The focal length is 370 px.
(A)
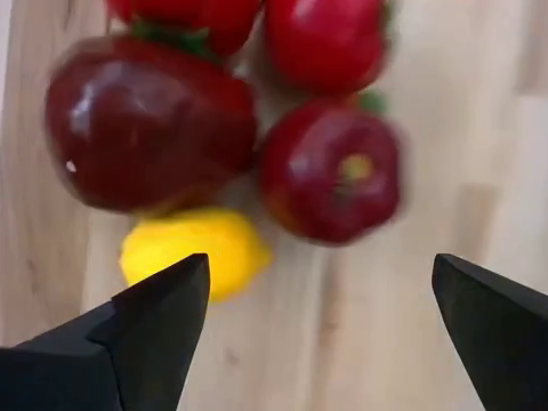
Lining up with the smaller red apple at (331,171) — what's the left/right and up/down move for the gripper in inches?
right by 0.2 inches, up by 0.7 inches
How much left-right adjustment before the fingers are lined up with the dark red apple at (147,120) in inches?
left by 2.4 inches
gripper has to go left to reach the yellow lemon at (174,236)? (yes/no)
yes
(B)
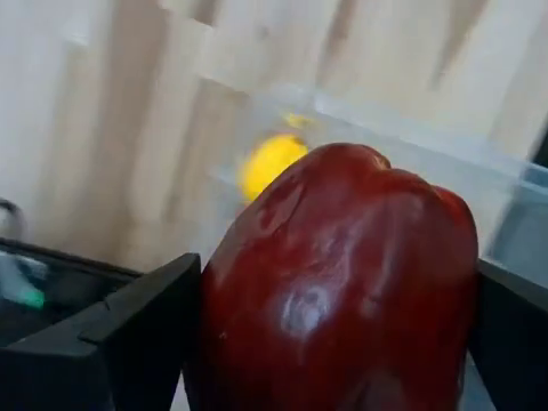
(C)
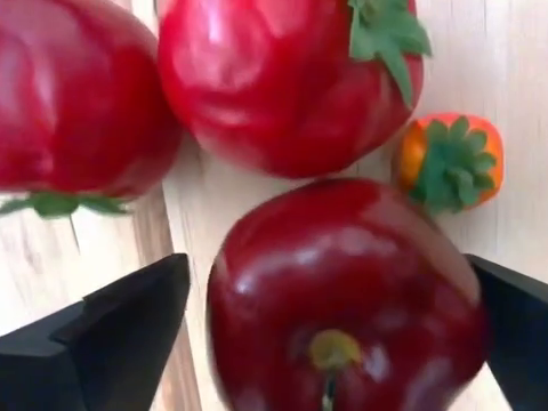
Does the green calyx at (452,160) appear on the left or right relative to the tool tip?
right
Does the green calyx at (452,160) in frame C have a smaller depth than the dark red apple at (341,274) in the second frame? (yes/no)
no
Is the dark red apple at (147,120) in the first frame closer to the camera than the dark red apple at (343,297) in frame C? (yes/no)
no
